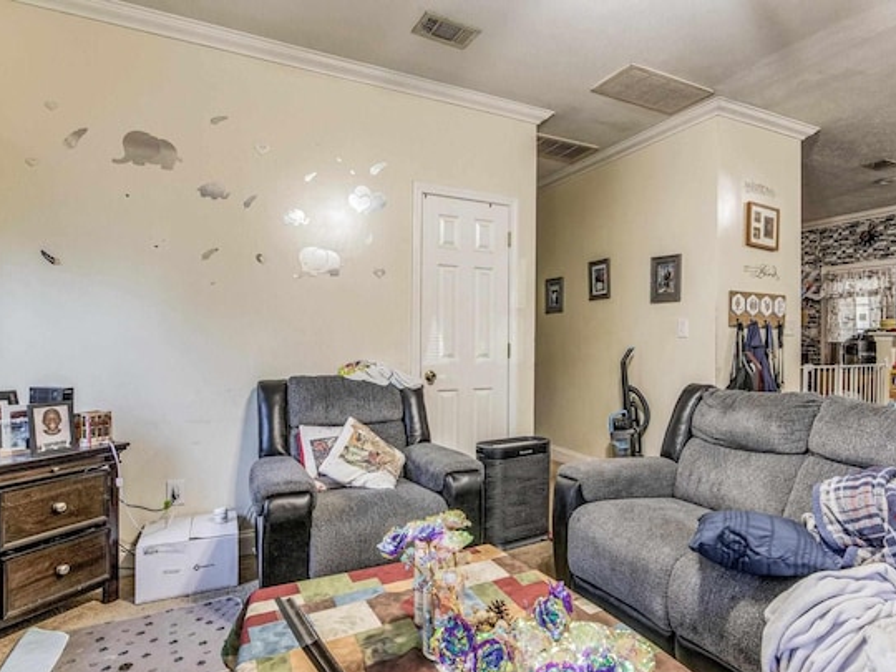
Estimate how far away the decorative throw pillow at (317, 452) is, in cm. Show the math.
Edge pixels: (315, 425), (315, 479)
Physical size ≈ 25.7 cm
Apparent size = 479 - 425 = 54 px
Focal length ≈ 570 px
Depth = focal length × physical size / apparent size = 570 × 25.7 / 54 = 271.3 cm
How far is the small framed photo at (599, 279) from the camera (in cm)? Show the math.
Edge pixels: (599, 259), (599, 300)
Physical size ≈ 34.5 cm
Apparent size = 300 - 259 = 41 px
Depth = focal length × physical size / apparent size = 570 × 34.5 / 41 = 479.6 cm
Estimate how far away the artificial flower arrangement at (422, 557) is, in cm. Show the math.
Edge pixels: (380, 541), (423, 624)
Physical size ≈ 23.5 cm
Apparent size = √((423 - 380)² + (624 - 541)²) = 93 px
Depth = focal length × physical size / apparent size = 570 × 23.5 / 93 = 144.0 cm
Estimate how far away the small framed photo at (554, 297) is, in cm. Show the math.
Edge pixels: (554, 277), (554, 314)
Physical size ≈ 34.7 cm
Apparent size = 314 - 277 = 37 px
Depth = focal length × physical size / apparent size = 570 × 34.7 / 37 = 534.6 cm
